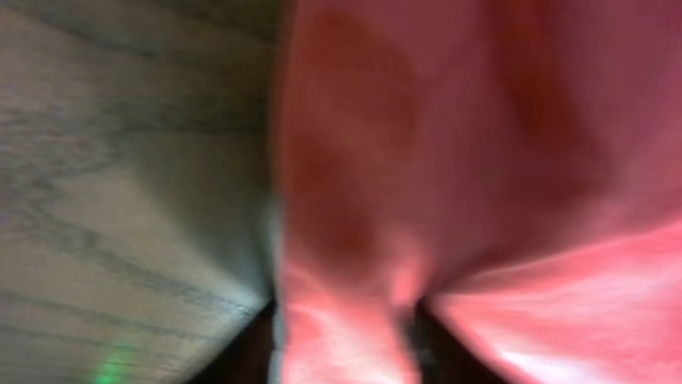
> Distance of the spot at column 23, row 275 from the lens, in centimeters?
Around 8.6 cm.
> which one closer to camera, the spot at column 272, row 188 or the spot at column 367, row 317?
The spot at column 272, row 188.
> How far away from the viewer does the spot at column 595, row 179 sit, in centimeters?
Depth: 7.3 cm.
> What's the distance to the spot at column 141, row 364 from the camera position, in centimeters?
It's roughly 11.0 cm from the lens.
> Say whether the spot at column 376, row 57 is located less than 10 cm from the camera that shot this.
yes
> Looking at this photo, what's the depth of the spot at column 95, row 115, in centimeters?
About 6.3 cm.
